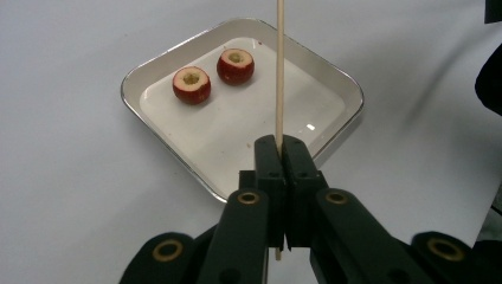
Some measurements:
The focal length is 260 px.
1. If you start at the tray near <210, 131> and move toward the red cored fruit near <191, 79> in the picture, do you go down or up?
Up
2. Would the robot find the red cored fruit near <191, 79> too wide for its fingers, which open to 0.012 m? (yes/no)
Yes
